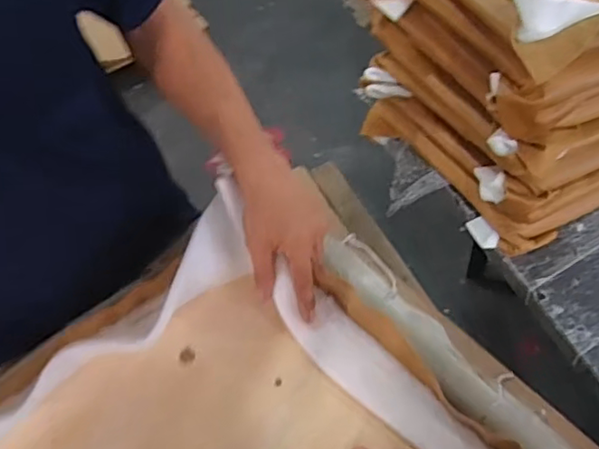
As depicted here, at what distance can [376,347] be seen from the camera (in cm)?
63.6

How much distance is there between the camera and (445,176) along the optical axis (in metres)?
1.12

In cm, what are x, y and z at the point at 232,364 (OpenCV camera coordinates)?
(-6.4, 14.0, 65.3)

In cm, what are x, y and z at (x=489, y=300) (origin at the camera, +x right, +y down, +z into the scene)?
(56.5, 22.5, 178.2)

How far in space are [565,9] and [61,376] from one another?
66.7cm

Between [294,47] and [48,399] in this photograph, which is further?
[294,47]

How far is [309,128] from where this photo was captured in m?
2.17

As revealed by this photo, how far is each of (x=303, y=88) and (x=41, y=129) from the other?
1.59 metres

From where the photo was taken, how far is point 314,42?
2.51 metres

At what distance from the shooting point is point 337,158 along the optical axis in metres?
2.14

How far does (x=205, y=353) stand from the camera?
2.165 feet

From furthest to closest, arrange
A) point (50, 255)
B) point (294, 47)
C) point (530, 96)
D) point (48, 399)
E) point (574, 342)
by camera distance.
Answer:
point (294, 47), point (574, 342), point (530, 96), point (50, 255), point (48, 399)

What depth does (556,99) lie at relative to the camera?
0.78 meters

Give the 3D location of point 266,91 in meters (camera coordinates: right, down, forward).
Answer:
(-0.114, -0.474, 2.178)

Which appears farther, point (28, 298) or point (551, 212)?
point (551, 212)

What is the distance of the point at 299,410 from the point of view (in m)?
0.62

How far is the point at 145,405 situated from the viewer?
634mm

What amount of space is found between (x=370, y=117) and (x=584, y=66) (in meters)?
0.55

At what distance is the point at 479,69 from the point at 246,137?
1.433ft

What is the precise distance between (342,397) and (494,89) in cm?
47.4

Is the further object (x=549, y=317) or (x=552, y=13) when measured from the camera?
(x=549, y=317)

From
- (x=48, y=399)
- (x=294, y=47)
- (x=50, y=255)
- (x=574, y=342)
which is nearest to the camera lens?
(x=48, y=399)

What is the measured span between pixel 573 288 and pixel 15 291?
811 millimetres
